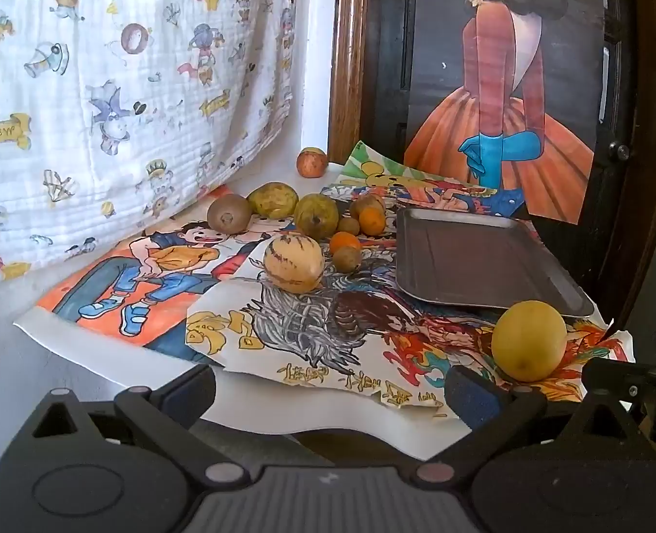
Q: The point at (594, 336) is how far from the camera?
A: 26.2 centimetres
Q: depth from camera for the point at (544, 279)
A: 36.4 centimetres
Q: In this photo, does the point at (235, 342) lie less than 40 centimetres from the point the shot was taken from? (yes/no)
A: yes
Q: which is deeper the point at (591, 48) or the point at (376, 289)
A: the point at (591, 48)
